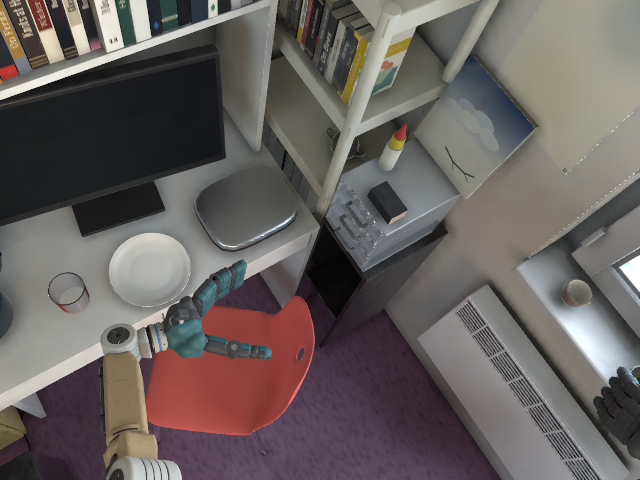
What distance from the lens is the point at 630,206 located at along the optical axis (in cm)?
129.1

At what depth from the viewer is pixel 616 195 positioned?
1311 mm

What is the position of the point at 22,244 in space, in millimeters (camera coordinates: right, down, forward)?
(-746, 11, 1441)

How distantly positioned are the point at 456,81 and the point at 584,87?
314 mm

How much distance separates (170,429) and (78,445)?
309 millimetres

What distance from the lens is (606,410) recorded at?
1.208 m

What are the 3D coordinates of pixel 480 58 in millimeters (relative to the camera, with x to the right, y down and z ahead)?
(356, -402, 1275)

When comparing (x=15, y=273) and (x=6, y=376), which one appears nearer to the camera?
(x=6, y=376)

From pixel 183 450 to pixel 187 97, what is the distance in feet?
4.339

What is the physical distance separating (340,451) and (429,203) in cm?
113.3

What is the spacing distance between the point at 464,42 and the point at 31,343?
1198 millimetres

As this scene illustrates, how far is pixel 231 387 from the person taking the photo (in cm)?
170.5

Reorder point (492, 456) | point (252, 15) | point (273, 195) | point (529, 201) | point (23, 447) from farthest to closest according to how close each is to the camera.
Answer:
point (492, 456) > point (23, 447) > point (273, 195) > point (529, 201) > point (252, 15)

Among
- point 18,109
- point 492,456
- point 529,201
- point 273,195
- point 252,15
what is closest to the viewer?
point 18,109

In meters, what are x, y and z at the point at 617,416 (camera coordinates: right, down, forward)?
(0.607, 0.360, 1.173)

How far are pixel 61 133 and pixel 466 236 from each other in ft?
3.519

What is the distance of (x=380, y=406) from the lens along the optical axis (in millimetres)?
2204

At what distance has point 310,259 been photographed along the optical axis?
1.877 meters

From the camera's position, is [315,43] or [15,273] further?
[15,273]

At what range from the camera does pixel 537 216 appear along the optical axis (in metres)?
1.354

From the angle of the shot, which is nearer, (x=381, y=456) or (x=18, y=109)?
(x=18, y=109)

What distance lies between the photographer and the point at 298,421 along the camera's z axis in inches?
83.97

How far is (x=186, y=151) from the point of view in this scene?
1.395m
